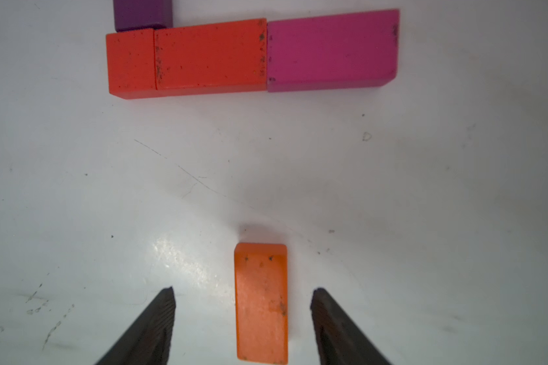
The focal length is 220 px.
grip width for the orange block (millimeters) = 28
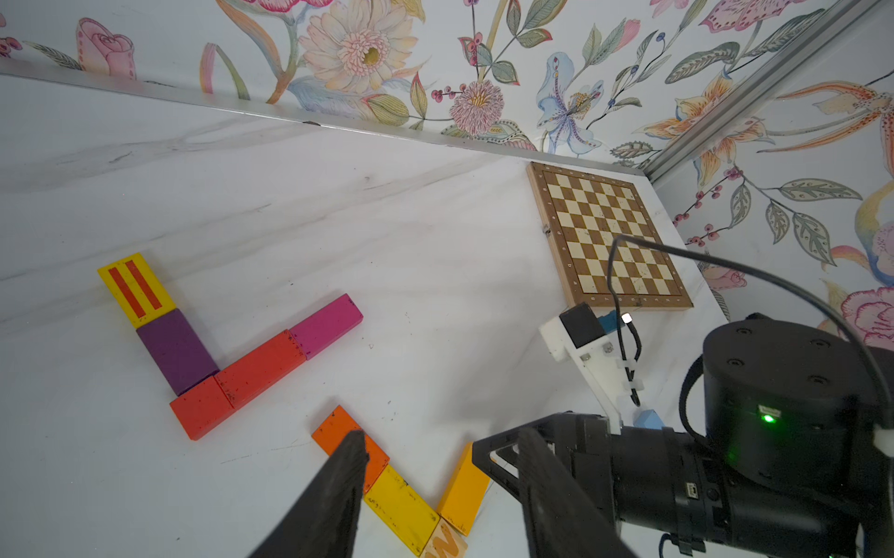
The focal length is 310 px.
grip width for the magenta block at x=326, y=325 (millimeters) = 30
